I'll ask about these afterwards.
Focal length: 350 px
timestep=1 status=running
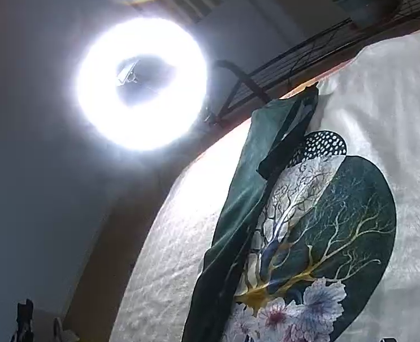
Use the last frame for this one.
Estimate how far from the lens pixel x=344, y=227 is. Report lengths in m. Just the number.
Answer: 0.30
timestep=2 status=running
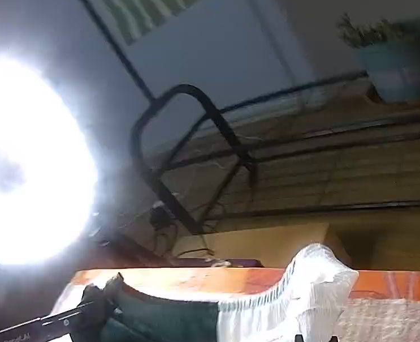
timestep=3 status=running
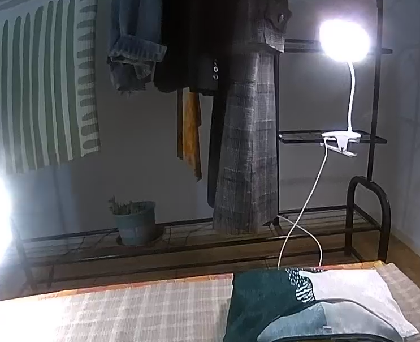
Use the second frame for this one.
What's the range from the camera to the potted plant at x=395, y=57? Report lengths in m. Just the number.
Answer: 0.47
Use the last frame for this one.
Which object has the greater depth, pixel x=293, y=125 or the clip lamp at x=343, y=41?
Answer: pixel x=293, y=125
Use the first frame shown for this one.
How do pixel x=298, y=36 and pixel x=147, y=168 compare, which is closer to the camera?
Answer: pixel x=298, y=36
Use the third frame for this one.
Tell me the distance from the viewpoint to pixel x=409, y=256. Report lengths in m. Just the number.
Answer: 1.32
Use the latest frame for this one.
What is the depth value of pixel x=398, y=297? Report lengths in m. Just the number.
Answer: 0.57
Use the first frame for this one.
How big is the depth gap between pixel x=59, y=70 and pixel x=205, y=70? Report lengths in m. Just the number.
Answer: 1.45
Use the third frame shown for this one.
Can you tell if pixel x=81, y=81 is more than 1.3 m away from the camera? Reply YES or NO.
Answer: NO
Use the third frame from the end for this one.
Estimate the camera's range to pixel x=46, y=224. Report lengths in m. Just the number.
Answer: 2.52
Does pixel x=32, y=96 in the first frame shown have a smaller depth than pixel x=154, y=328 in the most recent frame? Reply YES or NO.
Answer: NO
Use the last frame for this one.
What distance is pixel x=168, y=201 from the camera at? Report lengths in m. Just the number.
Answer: 1.73
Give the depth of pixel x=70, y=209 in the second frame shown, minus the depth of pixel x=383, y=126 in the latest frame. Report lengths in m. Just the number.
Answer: -1.24
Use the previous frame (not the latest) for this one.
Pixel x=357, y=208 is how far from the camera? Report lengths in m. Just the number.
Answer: 0.69
